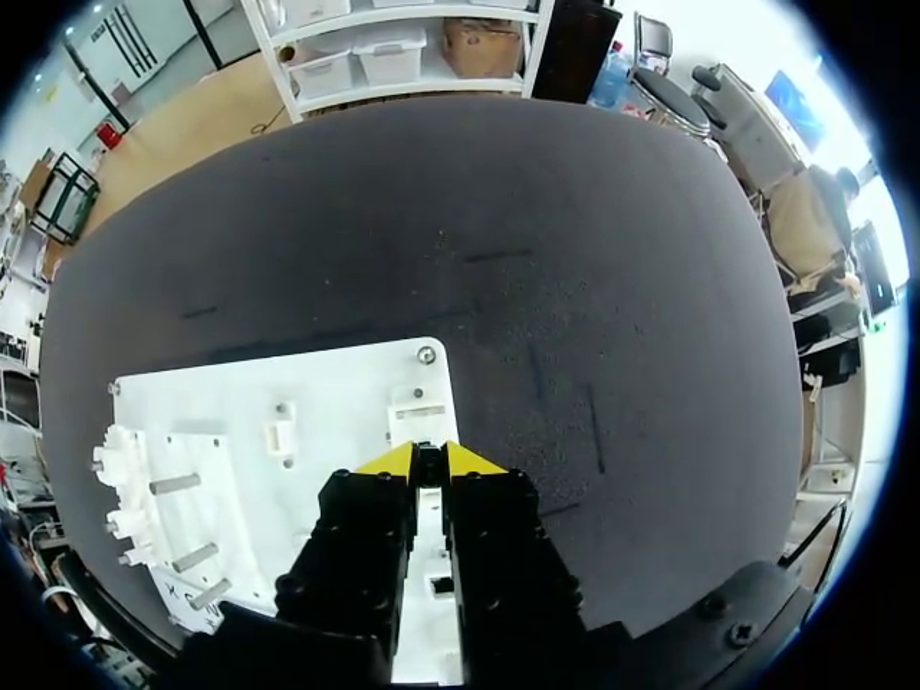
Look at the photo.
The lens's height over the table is 16.6cm.
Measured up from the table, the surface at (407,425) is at 2.9cm.
